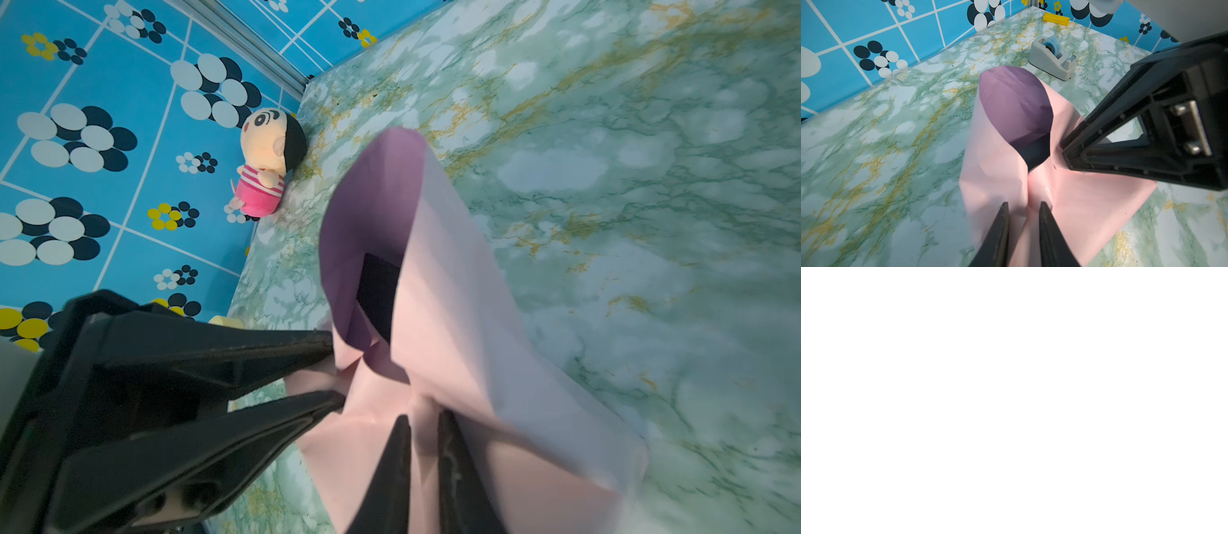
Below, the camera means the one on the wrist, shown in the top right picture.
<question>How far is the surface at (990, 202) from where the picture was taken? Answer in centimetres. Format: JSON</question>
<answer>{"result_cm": 10.1}</answer>
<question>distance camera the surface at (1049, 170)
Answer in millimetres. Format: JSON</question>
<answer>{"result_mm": 111}</answer>
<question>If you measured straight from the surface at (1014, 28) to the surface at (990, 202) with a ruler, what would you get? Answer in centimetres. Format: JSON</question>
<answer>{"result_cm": 53.2}</answer>
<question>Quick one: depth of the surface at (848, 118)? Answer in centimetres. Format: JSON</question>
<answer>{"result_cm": 28.7}</answer>
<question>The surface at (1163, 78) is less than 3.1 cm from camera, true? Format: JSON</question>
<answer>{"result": false}</answer>
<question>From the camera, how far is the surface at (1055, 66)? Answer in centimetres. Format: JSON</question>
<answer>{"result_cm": 35.5}</answer>
